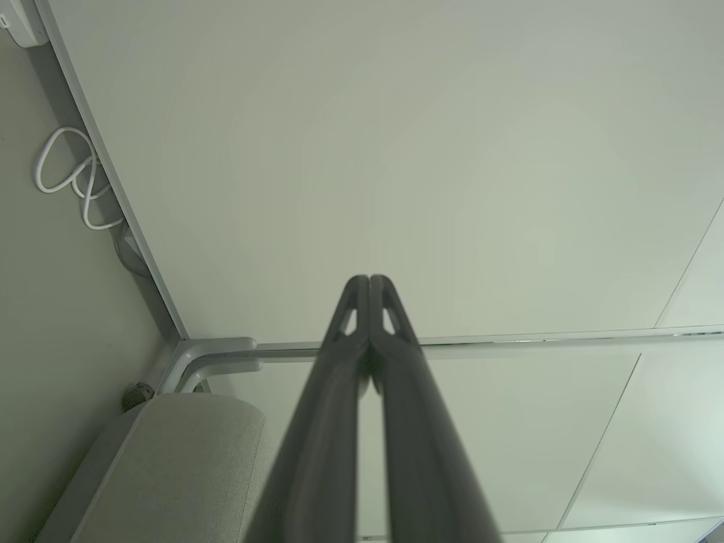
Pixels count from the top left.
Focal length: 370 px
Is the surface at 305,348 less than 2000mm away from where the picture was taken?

yes

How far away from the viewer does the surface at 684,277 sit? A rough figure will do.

about 783mm

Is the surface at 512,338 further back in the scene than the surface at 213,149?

yes

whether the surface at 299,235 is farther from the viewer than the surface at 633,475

no

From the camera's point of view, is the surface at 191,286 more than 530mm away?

yes

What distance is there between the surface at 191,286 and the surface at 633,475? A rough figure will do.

about 1558mm

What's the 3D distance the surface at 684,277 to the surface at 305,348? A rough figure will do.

about 901mm

